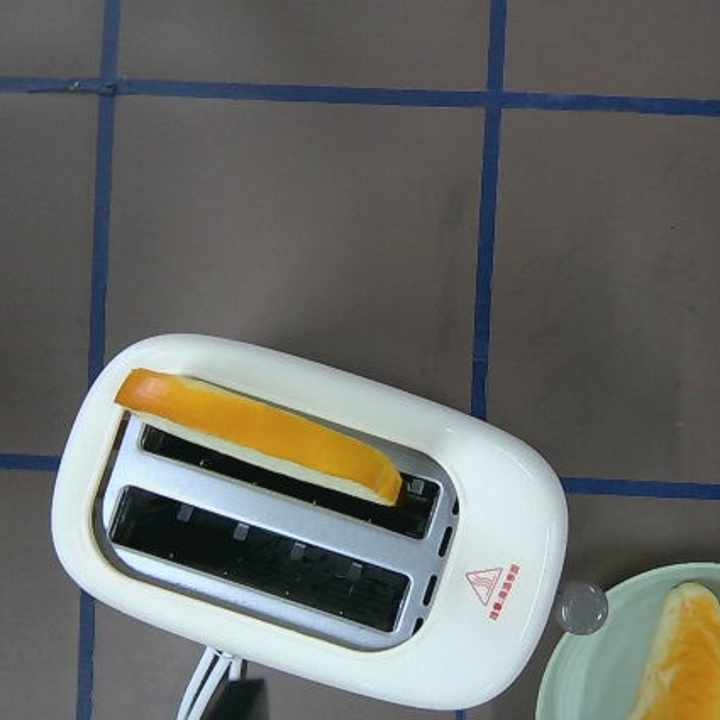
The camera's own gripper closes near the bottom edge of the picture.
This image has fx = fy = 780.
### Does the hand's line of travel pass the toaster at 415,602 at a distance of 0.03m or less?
nope

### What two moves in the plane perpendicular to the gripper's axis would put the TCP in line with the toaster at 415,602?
In the gripper's frame, pointing the fingers straight at the toaster at 415,602 calls for a shift of 0.025m to the left and 0.043m down.

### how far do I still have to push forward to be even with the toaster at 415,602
Depth-wise, along the approach, the toaster at 415,602 lies in front of the fingers by 0.177m.

